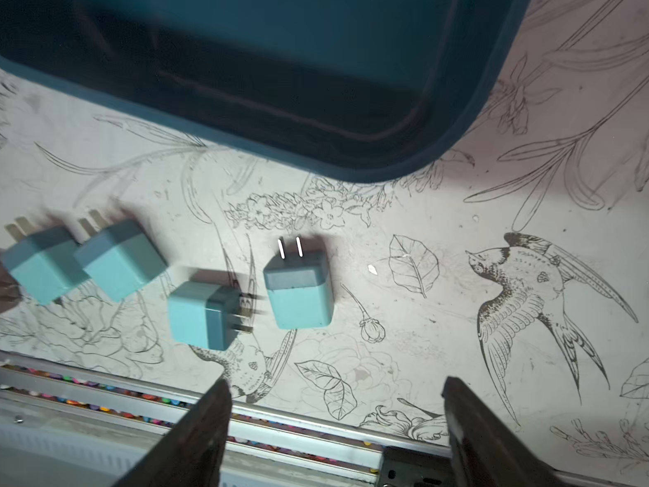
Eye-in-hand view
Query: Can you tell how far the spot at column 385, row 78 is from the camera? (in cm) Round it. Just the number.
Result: 16
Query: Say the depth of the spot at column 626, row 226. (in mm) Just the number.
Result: 164
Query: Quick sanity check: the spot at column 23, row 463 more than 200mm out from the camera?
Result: Yes.
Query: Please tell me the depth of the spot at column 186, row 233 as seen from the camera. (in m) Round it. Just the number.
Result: 0.22
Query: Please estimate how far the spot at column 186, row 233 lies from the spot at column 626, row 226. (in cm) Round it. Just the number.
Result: 30
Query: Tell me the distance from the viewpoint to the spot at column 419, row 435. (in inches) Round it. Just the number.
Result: 10
